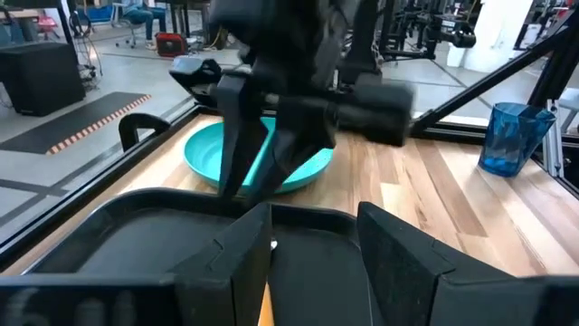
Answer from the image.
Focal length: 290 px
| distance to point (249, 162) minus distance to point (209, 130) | -1.1 feet. |
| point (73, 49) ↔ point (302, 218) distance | 12.3 feet. |
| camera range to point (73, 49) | 10.0 feet. |
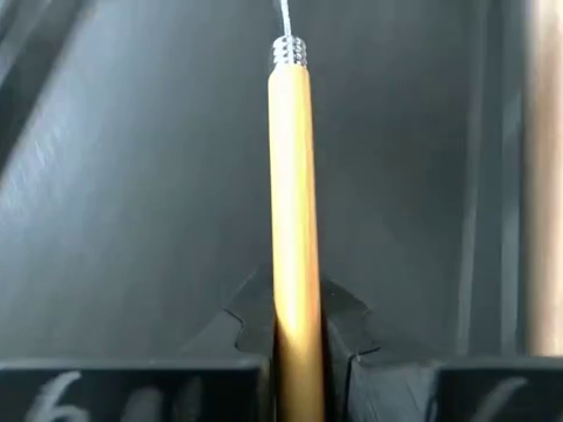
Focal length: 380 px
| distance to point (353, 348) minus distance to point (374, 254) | -0.5 feet. |
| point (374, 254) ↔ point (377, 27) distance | 0.6 feet. |
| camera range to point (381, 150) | 0.8 feet. |
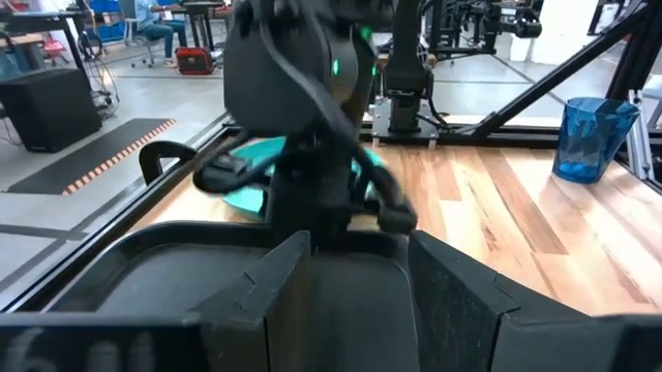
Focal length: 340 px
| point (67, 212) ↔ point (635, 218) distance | 8.5 feet. |
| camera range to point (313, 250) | 1.3 feet. |
